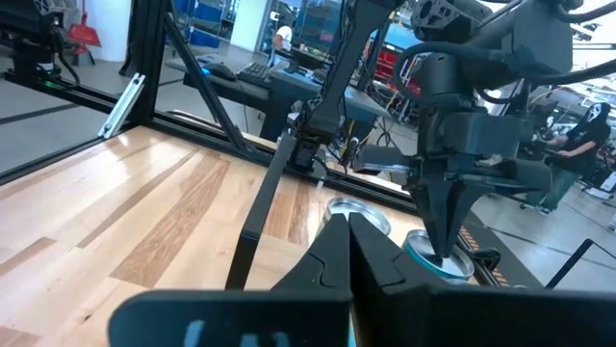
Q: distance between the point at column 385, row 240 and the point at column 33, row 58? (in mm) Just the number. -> 866
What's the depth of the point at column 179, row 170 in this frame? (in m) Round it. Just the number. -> 0.57
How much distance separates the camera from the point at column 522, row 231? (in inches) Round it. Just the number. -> 131
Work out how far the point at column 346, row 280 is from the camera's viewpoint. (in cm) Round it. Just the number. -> 6
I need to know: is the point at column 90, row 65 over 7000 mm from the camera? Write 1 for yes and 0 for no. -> 0
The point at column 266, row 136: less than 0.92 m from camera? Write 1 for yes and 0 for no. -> 0
